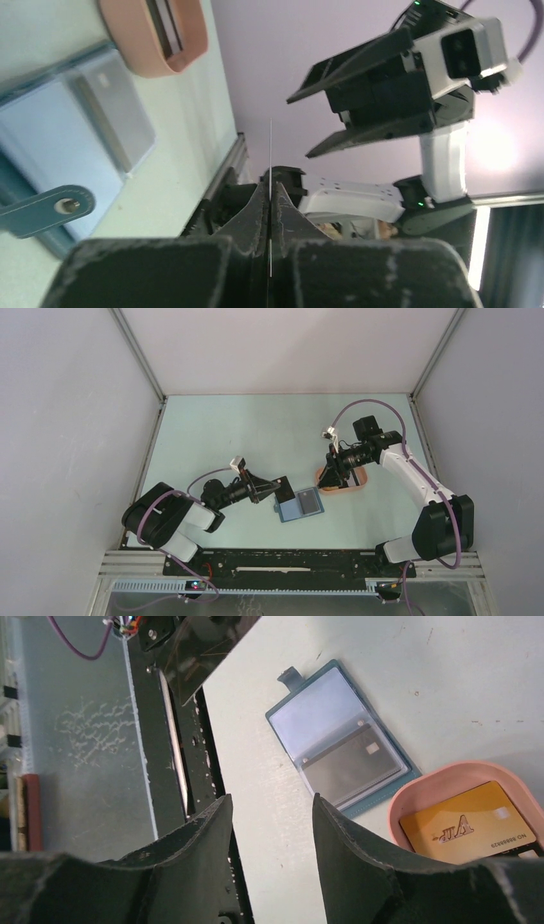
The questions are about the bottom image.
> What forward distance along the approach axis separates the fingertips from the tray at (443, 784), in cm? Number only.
6.0
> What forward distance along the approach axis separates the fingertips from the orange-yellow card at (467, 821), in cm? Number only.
3.3
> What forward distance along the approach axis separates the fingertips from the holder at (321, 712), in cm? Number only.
15.8
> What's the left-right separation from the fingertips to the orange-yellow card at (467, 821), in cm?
right 16.9
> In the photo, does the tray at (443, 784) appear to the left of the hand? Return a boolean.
False
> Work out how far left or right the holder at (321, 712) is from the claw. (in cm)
right 5.4
